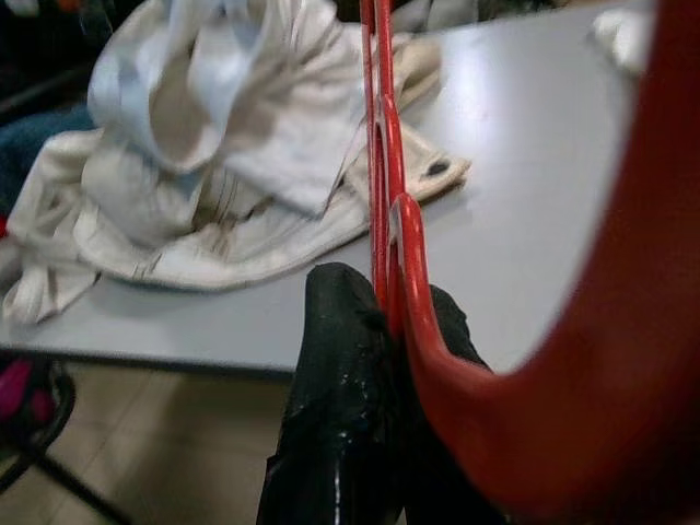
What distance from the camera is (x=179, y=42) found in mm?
283

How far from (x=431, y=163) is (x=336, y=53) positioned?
103 millimetres

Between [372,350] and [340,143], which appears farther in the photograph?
[340,143]

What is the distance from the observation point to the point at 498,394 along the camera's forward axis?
0.065 meters

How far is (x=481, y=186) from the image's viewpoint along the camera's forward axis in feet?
1.026

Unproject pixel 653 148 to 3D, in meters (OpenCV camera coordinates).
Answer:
(0.035, -0.013, 0.051)

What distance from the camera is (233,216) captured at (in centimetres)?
30.9

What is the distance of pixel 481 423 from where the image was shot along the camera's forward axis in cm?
6.6

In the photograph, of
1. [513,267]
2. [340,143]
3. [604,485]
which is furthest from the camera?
[340,143]

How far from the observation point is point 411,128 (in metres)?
0.412

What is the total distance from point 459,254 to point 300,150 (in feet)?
0.404

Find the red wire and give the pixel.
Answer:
(383, 164)

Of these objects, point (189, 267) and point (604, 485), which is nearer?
point (604, 485)

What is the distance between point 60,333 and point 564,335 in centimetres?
34.0

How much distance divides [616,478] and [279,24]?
325 millimetres

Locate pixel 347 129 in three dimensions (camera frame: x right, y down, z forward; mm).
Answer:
(-2, -95, 315)

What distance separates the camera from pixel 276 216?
0.985 ft

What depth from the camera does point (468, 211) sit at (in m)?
0.295
